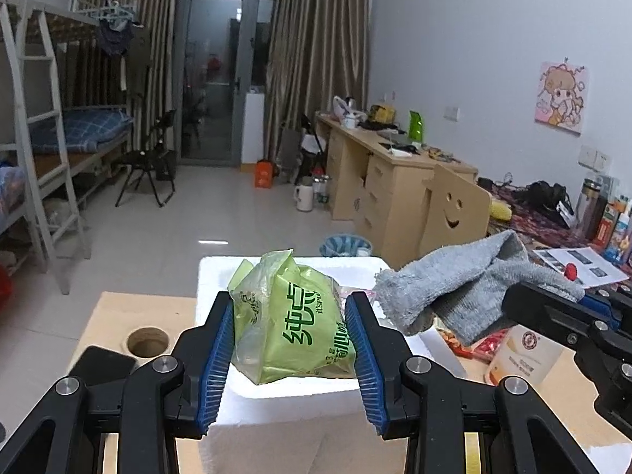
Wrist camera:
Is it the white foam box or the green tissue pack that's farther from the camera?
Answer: white foam box
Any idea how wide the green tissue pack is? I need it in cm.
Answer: 3.3
